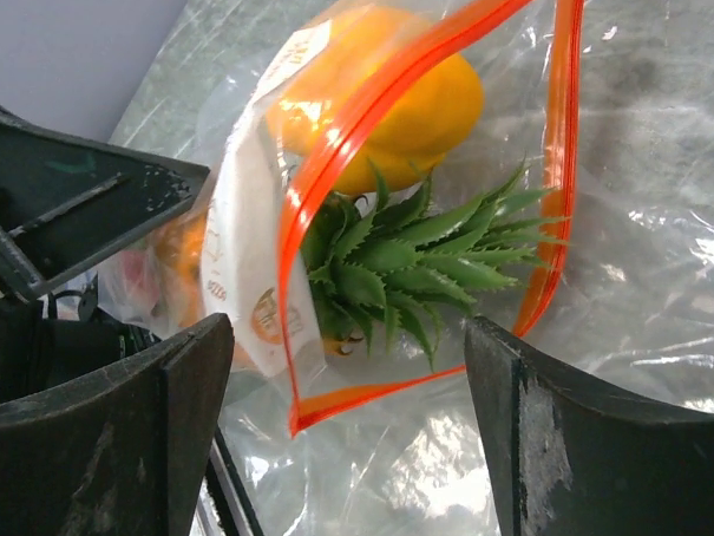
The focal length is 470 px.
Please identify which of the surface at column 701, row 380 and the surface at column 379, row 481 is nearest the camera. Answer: The closer one is the surface at column 701, row 380.
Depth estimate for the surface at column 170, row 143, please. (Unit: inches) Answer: Its depth is about 17.2 in.
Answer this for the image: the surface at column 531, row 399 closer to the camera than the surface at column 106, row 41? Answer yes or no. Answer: yes
